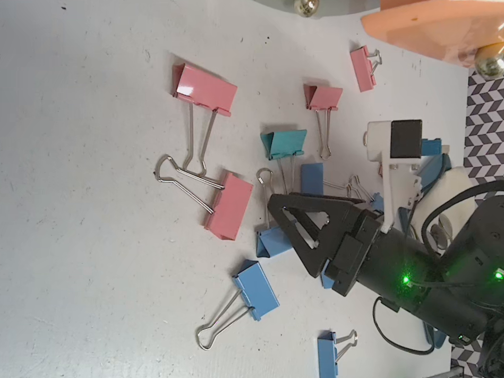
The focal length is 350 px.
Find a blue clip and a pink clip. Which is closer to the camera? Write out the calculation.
Blue clip: at (272, 242), depth: about 36.2 cm
Pink clip: at (202, 89), depth: about 29.7 cm
Compare the depths: 29.7 < 36.2
Closer: pink clip
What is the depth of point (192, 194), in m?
0.302
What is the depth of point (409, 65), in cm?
62.3
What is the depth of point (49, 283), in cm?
23.0
